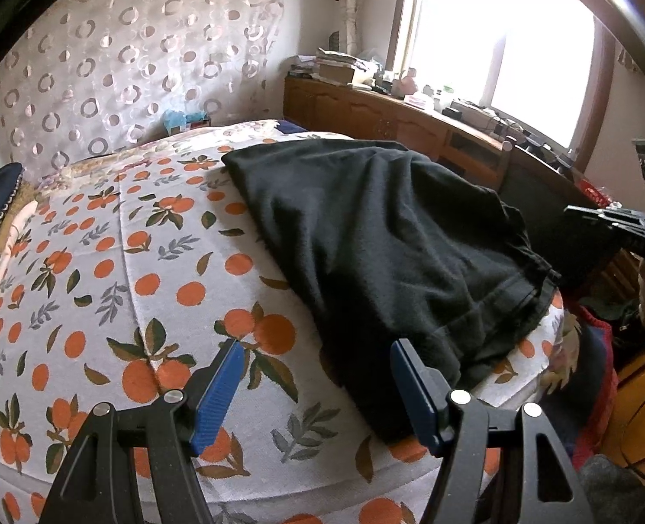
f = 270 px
Q1. how far away is the black garment @ (393, 255) from the orange-print bedspread @ (107, 268)
Answer in inches. Just the number.
A1. 9

Q2. In the actual world, the spot at pixel (214, 303) is how far from the spot at pixel (295, 185) in inches? Just the number.
A2. 5

Q3. Which is the more distant of the black garment @ (393, 255) and the spot at pixel (382, 52)?
A3. spot at pixel (382, 52)

Q4. Please tell me the depth of the orange-print bedspread @ (107, 268) as seen from the camera. Answer in inches. Just the number.
A4. 7

Q5. How far off is the spot at pixel (437, 151) from whoever took this picture in inches? Just the number.
A5. 47

